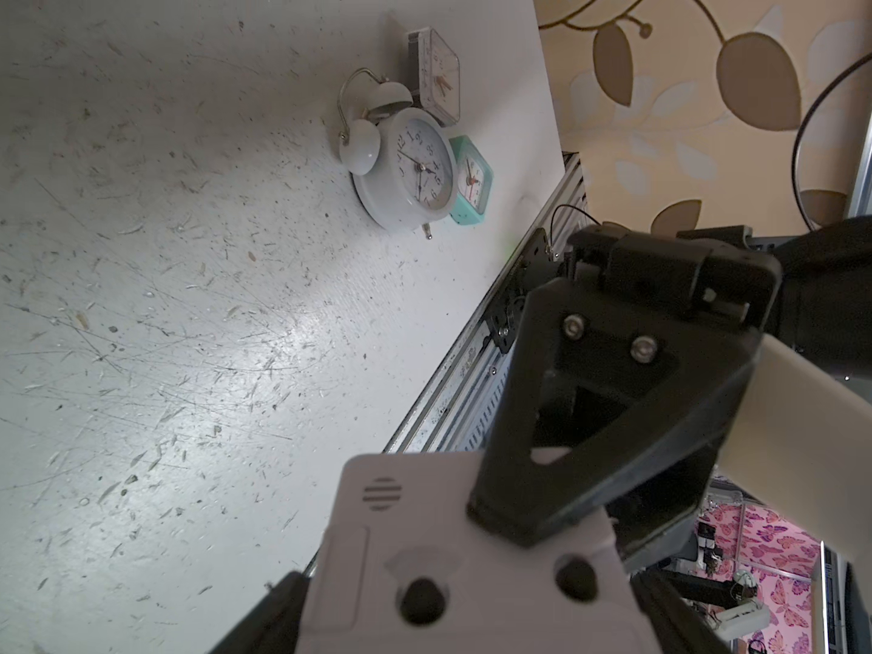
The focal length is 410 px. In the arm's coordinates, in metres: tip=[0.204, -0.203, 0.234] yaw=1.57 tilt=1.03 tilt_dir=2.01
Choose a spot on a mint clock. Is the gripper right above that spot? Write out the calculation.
Mint clock: pixel (473, 173)
Where the gripper would land: (128, 441)
Error right in the image ≈ 0.288 m
Error up in the image ≈ 0.202 m
Image right, in the arm's axes = (cos(yaw), sin(yaw)) = (cos(1.57), sin(1.57)) = (0.001, 1.000)
Image up, in the arm's axes = (-sin(yaw), cos(yaw)) = (-1.000, 0.001)
Move = error right × image right + error up × image up = 0.288 × (0.001, 1.000) + 0.202 × (-1.000, 0.001) = (-0.202, 0.288) m
Goal = tip + move = (0.204, -0.203) + (-0.202, 0.288) = (0.002, 0.085) m
Distance to move = √((-0.202)² + 0.288²) = 0.352 m
Lined up (within 0.02 m)? 0.352 ≥ 0.02, so no
